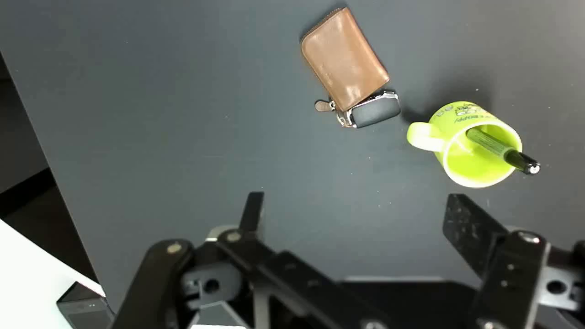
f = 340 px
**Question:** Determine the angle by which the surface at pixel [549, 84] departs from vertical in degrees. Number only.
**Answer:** 90

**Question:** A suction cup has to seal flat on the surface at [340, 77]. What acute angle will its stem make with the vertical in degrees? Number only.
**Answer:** 5

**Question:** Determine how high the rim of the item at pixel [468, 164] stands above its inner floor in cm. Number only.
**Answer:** 8.5

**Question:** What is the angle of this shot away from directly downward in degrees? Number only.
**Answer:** 26

